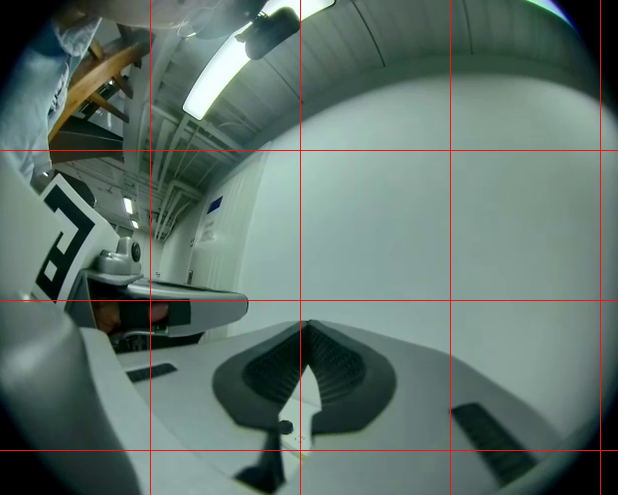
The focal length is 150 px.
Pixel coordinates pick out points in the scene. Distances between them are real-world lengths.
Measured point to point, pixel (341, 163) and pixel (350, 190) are 5.1 inches apart.
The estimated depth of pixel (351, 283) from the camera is 14.6 inches.
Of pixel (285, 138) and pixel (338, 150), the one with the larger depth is pixel (285, 138).
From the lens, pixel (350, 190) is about 17.3 inches away.
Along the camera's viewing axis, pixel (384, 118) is 16.8 inches out.
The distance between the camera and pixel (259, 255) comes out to 23.8 inches.
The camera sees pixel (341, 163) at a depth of 19.1 inches.
